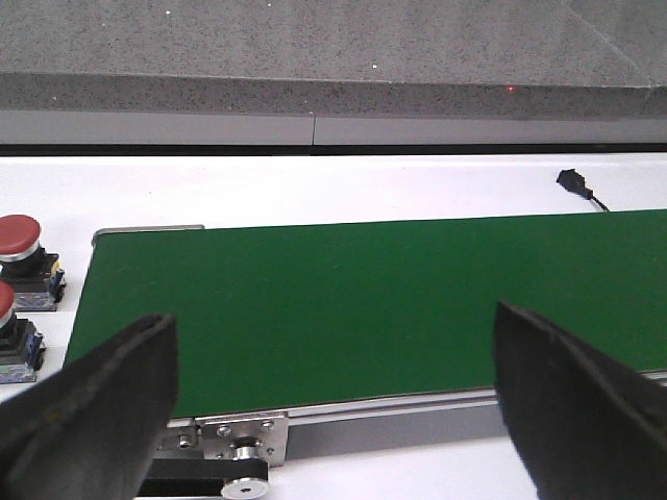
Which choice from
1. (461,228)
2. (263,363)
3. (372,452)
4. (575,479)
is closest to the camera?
(575,479)

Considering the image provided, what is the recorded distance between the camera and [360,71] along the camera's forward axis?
533 mm

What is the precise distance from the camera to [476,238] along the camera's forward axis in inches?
15.97

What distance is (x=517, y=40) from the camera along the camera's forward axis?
628 millimetres

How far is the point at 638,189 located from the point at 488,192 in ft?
0.58

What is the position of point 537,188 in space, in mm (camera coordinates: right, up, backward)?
(224, 43, -568)

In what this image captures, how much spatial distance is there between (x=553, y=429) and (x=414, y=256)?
30.1 cm

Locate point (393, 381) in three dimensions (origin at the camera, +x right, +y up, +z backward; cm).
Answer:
(3.5, -9.3, -30.8)

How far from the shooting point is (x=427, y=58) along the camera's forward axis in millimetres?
568

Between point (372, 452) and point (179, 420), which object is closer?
point (179, 420)

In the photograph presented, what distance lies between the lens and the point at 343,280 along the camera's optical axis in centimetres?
36.2

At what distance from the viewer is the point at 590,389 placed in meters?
0.08

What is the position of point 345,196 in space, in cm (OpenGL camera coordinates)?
(1.1, 3.2, -53.2)

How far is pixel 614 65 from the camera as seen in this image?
1.963 feet

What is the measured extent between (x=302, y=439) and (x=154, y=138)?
14.28 inches

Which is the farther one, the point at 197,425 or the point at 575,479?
the point at 197,425

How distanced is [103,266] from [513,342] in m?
0.32

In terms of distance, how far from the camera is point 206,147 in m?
0.57

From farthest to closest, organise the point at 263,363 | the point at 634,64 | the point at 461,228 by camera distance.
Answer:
the point at 634,64 > the point at 461,228 > the point at 263,363

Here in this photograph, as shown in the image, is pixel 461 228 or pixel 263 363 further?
pixel 461 228

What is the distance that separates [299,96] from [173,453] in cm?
35.5

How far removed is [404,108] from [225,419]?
0.38 m

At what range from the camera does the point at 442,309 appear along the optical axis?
1.150 feet
